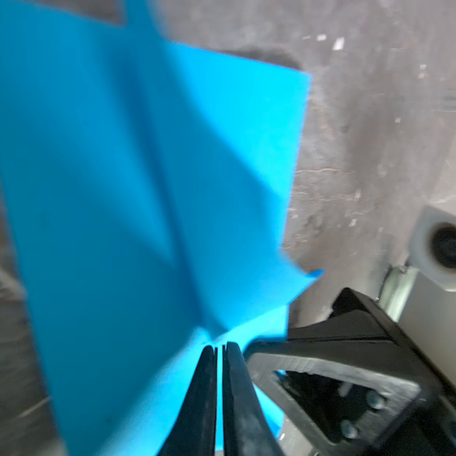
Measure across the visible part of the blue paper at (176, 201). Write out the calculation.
True size ≈ 9.5 cm
Edge pixels: (12, 237), (292, 176)
Size in pixels = √((292 − 12)² + (237 − 176)²) = 287 px
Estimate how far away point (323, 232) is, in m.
0.168
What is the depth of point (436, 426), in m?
0.117
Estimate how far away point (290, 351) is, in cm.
12.0
